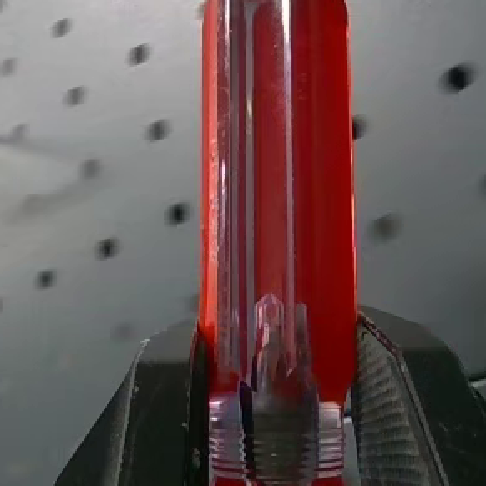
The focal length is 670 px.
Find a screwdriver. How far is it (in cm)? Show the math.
Pixel: (278, 306)
Opposite edges: (199, 319), (356, 314)
Size in pixels = √((356 − 199)² + (319 − 314)²) = 157 px
Physical size ≈ 2.3 cm
Depth = focal length × physical size / size in pixels = 670 × 2.3 / 157 = 9.8 cm
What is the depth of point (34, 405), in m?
0.182
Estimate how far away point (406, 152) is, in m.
0.135
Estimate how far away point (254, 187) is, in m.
0.095
